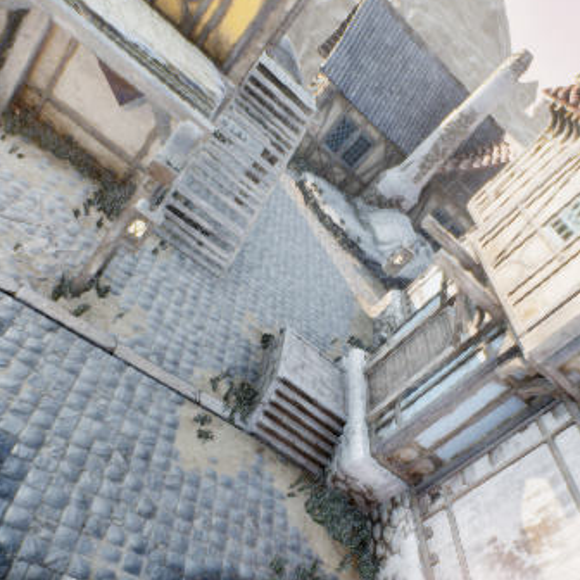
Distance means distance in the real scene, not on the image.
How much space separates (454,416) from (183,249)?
6205mm

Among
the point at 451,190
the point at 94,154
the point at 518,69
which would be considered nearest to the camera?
the point at 94,154

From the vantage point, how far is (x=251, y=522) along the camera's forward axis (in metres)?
7.28

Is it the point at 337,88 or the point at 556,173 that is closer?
the point at 556,173

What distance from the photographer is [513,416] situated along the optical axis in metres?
7.92

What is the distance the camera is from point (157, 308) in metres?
9.43

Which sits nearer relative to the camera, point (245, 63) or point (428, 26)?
point (245, 63)

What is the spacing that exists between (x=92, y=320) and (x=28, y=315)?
3.04ft

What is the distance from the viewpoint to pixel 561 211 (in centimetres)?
845

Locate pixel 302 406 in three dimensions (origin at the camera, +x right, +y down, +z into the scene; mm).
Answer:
(229, 1986, 9075)

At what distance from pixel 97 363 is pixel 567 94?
39.8ft

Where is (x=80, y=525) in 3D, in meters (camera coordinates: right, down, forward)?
(-2.22, 2.52, 5.70)

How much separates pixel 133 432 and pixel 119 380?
2.78 ft

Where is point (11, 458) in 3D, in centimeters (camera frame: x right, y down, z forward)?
(-292, 180, 578)

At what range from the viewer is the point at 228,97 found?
33.2 ft

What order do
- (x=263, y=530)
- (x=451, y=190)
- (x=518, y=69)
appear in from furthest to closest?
(x=451, y=190) > (x=518, y=69) > (x=263, y=530)

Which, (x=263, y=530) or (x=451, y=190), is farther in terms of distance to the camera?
(x=451, y=190)

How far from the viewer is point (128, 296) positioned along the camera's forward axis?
9135mm

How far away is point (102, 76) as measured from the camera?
10434 mm

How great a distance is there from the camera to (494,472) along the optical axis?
296 inches

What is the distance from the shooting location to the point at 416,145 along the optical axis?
2198cm

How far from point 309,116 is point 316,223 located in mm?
5305

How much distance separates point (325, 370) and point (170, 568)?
4.95 meters
